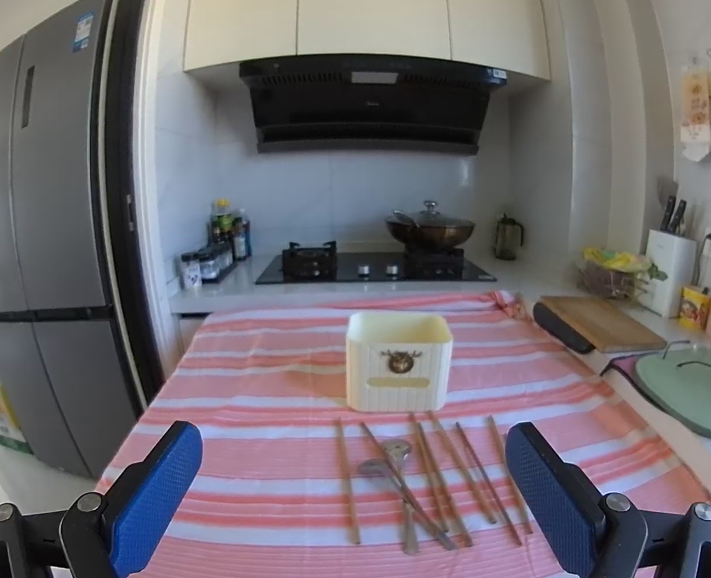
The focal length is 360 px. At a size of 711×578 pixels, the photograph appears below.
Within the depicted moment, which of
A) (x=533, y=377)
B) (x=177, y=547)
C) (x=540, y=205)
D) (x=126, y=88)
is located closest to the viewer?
(x=177, y=547)

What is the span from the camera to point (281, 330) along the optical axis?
854 mm

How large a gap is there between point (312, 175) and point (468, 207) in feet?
2.21

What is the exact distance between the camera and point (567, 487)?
6.6 cm

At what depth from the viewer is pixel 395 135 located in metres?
1.31

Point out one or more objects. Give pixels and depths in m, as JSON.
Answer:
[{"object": "cutting board", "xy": [600, 320], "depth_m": 0.707}, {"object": "cream utensil holder", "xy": [398, 360], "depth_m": 0.515}]

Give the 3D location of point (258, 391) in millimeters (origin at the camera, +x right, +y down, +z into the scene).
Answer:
(-170, 177, 594)

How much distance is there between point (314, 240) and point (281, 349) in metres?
0.82

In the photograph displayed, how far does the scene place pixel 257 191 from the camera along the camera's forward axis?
143.4cm

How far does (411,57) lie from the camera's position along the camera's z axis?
97.8 cm

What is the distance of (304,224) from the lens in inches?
58.61

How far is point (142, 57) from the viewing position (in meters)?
0.68

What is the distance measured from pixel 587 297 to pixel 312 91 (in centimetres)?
111.7

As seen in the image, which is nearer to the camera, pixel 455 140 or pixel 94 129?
pixel 94 129

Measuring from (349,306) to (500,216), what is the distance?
931 millimetres

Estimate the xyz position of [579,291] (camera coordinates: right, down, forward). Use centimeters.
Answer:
(71.3, -0.6, 99.1)

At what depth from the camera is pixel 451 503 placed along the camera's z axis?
358 mm
